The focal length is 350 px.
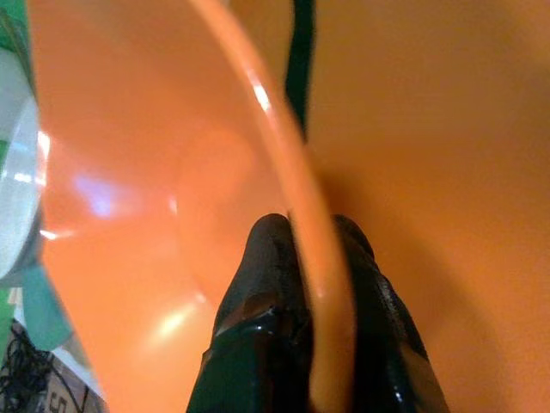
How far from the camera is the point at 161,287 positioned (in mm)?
166

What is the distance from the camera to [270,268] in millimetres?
65

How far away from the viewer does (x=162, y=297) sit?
0.166 metres

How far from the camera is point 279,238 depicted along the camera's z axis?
0.072m

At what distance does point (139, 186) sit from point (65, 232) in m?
0.054

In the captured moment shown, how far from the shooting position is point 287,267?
6.5 cm

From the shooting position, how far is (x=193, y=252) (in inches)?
6.11

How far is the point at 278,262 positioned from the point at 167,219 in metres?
0.109

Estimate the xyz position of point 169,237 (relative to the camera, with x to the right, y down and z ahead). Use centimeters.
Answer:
(-4.9, 1.6, 16.3)

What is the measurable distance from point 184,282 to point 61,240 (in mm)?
74

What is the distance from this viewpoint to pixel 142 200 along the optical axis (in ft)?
0.542

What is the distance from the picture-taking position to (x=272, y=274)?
0.063 m

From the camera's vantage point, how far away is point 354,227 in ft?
0.266

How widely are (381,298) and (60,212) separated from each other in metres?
0.175

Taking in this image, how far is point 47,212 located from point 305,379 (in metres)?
0.175

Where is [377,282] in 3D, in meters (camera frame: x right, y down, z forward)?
(0.019, 0.015, 0.066)

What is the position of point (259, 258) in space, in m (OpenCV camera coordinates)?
(-0.003, 0.011, 0.069)
